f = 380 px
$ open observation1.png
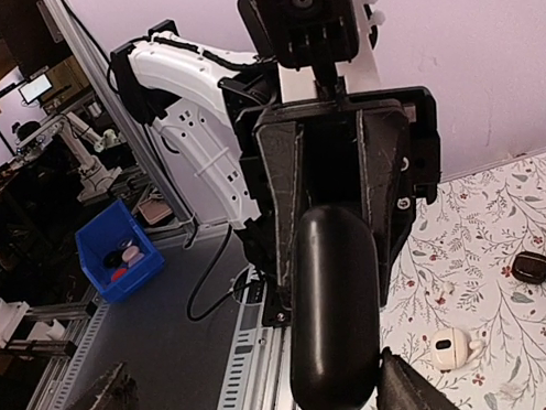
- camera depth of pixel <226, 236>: 77.1 centimetres
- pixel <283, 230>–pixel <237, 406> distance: 42.3 centimetres
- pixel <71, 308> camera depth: 77.2 centimetres
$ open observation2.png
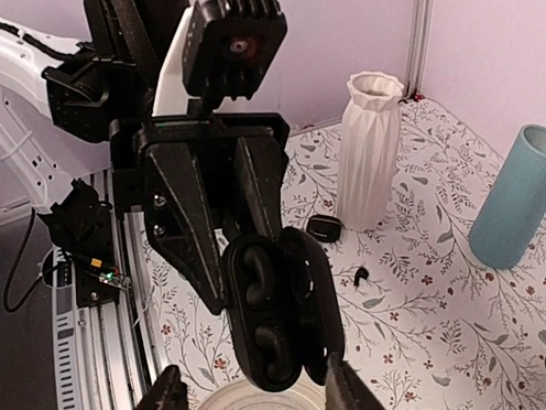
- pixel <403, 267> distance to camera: 53.3 centimetres
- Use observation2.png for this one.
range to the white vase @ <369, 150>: 46.3 centimetres
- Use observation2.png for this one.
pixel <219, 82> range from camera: 15.6 centimetres
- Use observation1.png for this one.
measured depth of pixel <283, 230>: 13.3 centimetres
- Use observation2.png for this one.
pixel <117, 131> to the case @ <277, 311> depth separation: 3.0 centimetres
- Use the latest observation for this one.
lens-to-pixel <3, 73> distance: 27.0 centimetres
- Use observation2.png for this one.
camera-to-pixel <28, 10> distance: 44.9 centimetres
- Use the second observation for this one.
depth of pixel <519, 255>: 48.3 centimetres
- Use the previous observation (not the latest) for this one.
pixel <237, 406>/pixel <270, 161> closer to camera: pixel <270, 161>
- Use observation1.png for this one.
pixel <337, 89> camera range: 17.5 centimetres
